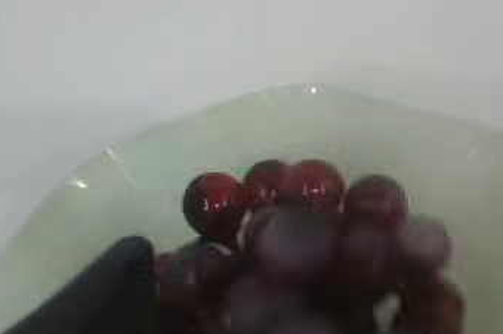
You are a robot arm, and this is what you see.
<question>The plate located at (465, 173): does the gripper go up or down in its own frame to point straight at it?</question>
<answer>Down.</answer>
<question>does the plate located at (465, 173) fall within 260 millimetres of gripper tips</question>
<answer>Yes.</answer>
